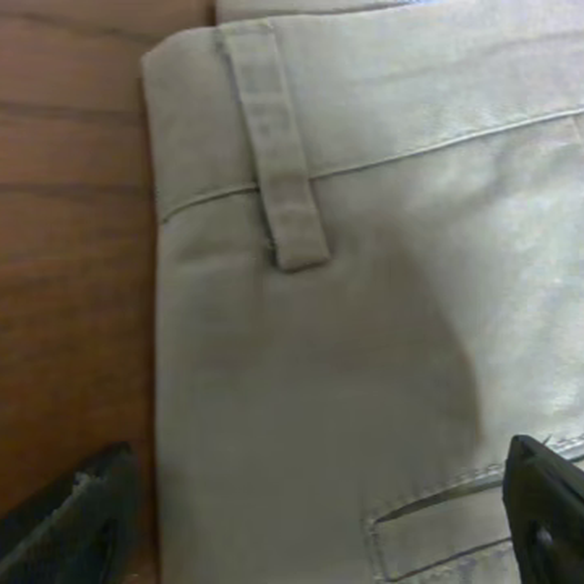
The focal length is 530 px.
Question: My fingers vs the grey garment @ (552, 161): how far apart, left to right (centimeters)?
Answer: Probably 5.4 cm to the right.

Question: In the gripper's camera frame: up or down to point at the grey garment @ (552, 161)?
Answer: Shift up.

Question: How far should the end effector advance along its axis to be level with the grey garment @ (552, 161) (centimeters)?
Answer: 4.8 cm more.

